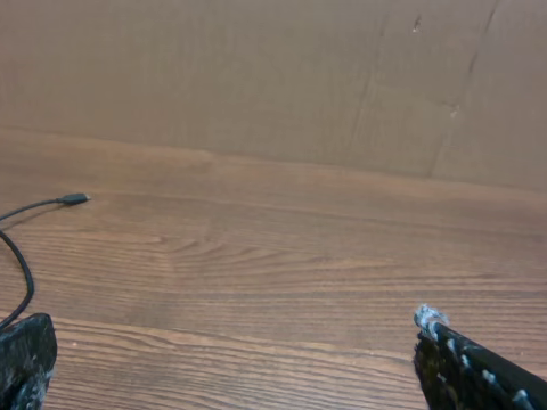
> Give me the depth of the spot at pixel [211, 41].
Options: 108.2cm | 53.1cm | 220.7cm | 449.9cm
53.1cm
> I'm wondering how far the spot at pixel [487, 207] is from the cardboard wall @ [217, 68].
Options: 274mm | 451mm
451mm
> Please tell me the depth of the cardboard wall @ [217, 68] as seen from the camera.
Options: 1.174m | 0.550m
0.550m
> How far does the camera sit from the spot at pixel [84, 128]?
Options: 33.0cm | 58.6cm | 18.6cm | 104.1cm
58.6cm
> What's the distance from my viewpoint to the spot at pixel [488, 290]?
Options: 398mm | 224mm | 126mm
398mm
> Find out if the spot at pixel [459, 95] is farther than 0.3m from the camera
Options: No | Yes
Yes
